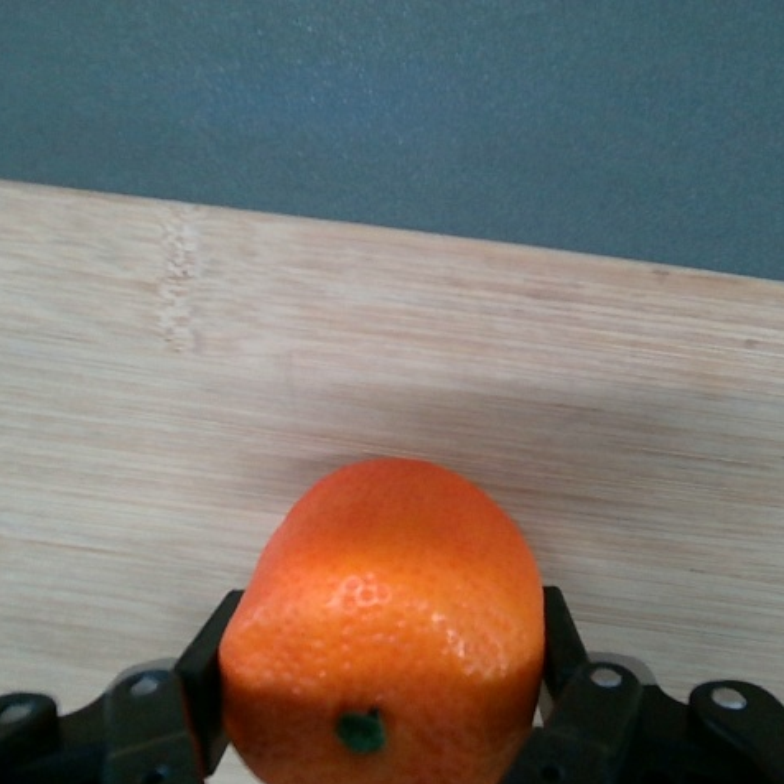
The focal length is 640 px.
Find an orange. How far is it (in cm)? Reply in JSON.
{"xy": [382, 649], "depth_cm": 11.0}
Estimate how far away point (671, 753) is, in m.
0.102
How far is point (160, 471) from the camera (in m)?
0.162
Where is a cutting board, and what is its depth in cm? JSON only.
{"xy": [718, 453], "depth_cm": 15.4}
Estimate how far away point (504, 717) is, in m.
0.116
